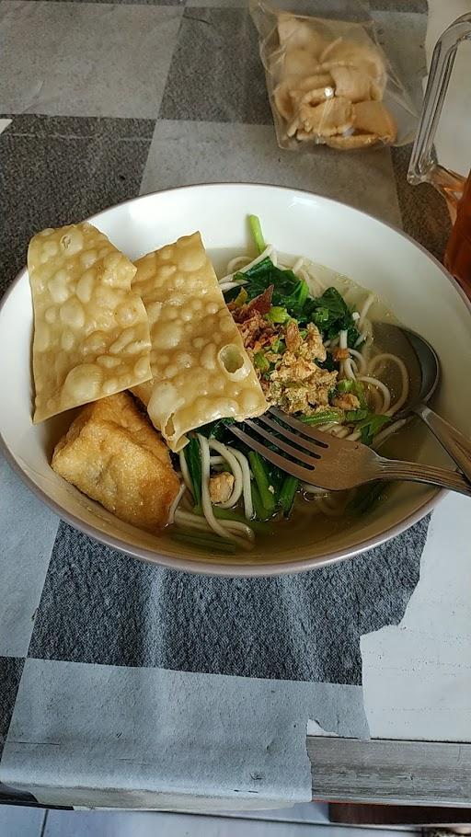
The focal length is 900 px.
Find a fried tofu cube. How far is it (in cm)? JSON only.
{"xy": [120, 462], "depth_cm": 37.4}
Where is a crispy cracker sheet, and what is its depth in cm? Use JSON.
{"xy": [191, 345], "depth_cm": 39.2}
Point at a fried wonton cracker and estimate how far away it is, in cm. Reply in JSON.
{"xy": [83, 320], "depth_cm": 38.5}
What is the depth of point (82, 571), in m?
0.380
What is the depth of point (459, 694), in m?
0.356
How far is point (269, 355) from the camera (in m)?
0.423
